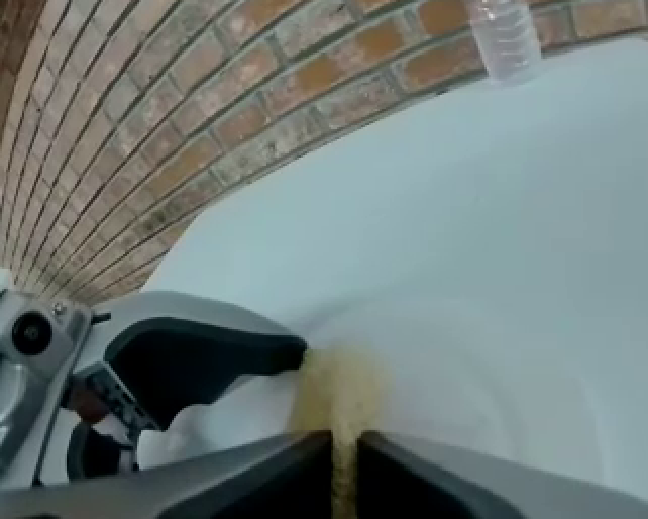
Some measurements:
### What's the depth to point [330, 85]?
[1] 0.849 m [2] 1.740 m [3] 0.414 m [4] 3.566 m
[3] 0.414 m

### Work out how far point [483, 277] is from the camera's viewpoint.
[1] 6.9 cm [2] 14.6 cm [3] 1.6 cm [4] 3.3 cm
[2] 14.6 cm

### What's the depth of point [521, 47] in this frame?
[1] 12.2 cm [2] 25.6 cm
[2] 25.6 cm

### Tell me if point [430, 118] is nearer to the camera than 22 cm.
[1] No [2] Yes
[1] No

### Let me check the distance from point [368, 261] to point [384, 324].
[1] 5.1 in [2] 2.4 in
[2] 2.4 in

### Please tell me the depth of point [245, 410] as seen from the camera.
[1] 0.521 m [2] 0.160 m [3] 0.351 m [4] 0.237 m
[2] 0.160 m

